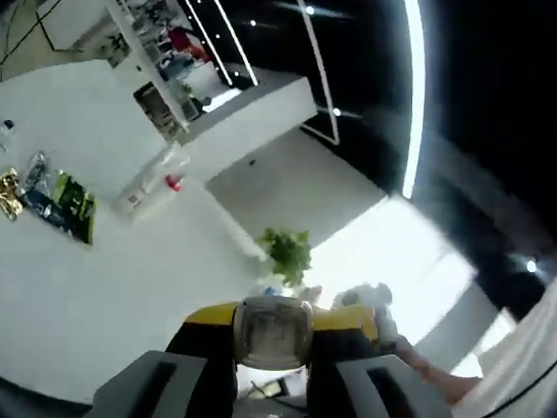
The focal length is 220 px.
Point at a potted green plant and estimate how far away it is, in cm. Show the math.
Pixel: (288, 248)
Edges: (284, 230), (284, 279)
Size in the image = 279 - 230 = 49 px
Actual size ≈ 29.7 cm
Distance from the camera = focal length · actual size / size in the image = 220 · 29.7 / 49 = 133.3 cm
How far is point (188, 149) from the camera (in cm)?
256.9
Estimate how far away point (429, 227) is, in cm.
231.9
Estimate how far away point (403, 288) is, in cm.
206.0
